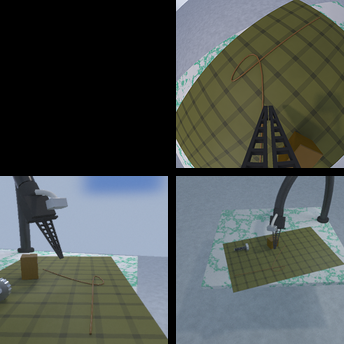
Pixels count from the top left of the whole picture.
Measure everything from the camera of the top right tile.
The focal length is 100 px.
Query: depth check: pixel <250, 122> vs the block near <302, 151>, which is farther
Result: pixel <250, 122>
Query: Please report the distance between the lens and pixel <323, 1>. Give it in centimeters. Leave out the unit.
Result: 92.8
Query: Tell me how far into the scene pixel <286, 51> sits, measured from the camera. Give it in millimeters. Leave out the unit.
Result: 204
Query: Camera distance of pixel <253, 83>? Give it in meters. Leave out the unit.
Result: 0.207
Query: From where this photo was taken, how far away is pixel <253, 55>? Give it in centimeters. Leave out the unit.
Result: 21.8
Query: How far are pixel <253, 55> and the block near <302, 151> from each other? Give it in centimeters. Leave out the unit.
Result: 20.9
